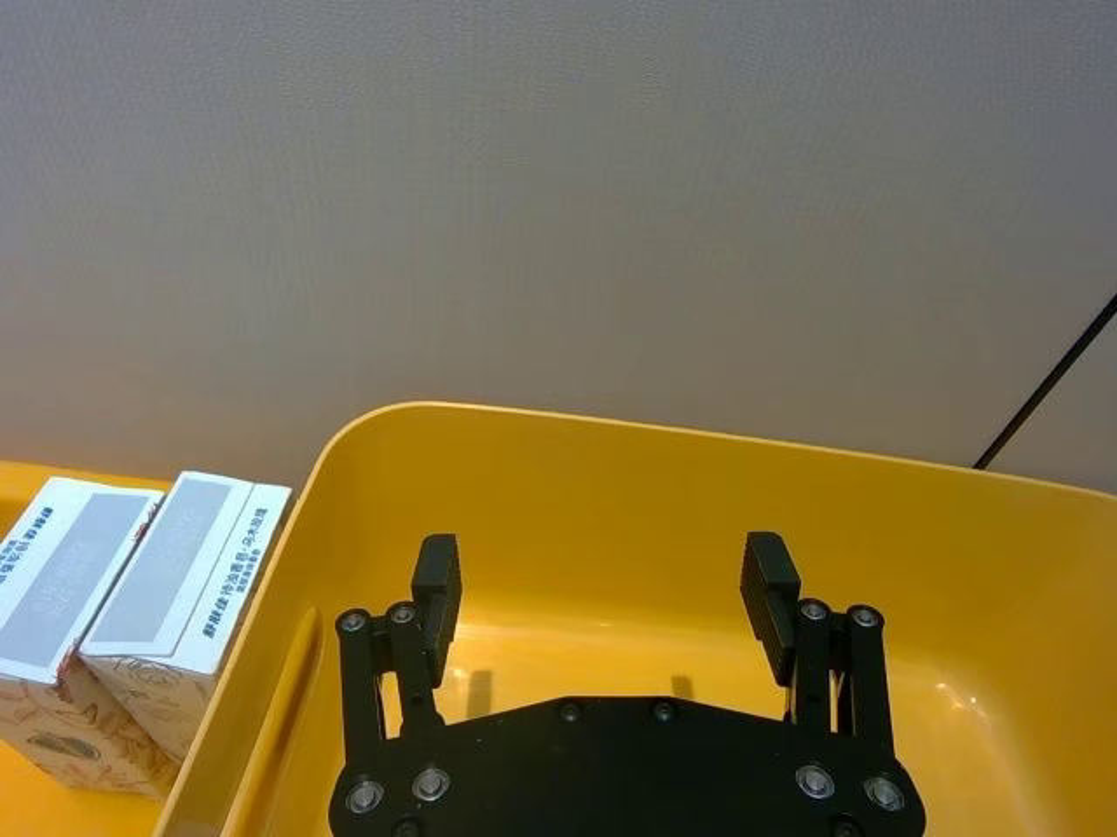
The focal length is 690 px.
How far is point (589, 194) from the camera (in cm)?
18.0
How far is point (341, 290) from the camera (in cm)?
20.7
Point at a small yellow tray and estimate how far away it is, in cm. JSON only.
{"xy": [603, 530], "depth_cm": 26.7}
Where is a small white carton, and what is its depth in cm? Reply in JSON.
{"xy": [157, 644], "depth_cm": 17.5}
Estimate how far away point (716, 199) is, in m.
0.179
